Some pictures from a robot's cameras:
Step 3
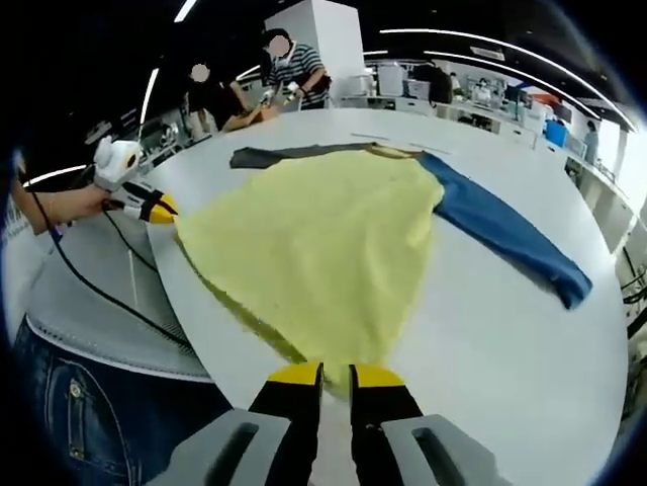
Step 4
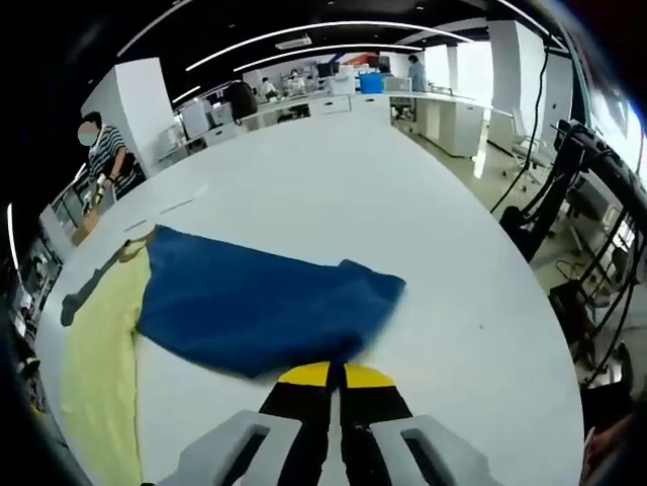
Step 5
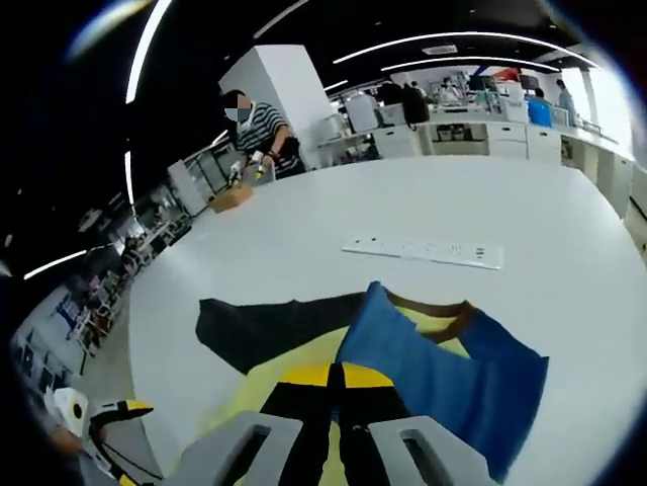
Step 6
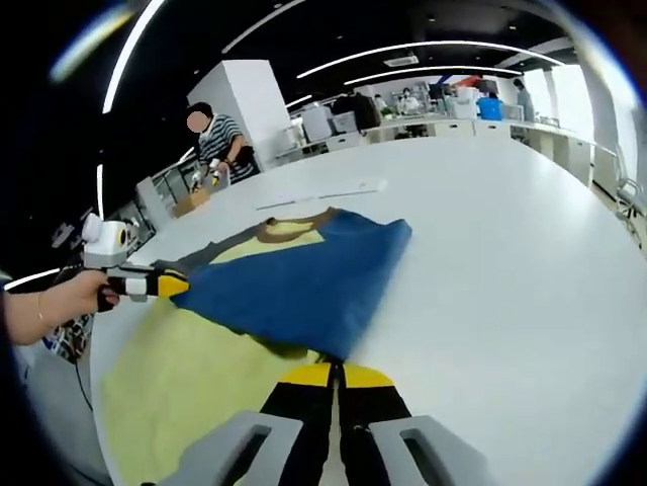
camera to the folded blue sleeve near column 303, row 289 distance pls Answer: approximately 17.2 cm
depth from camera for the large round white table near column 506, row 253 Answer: approximately 13.8 cm
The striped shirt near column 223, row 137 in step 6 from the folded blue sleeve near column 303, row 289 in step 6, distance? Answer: approximately 168.3 cm
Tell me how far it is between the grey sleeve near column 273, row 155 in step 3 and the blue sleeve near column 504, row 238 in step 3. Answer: approximately 49.0 cm
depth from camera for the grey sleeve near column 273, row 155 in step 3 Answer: approximately 45.4 cm
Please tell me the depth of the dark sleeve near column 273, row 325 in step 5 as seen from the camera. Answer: approximately 32.3 cm
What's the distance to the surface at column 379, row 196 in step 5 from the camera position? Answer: approximately 55.7 cm
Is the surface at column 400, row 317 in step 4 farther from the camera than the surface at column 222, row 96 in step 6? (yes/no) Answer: no
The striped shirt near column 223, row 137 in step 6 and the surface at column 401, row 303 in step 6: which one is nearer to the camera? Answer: the surface at column 401, row 303 in step 6
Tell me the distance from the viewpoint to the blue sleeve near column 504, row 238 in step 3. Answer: approximately 19.3 cm
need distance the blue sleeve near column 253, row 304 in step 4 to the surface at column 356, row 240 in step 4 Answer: approximately 11.0 cm
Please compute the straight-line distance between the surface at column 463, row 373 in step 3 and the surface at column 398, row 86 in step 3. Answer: approximately 263.9 cm
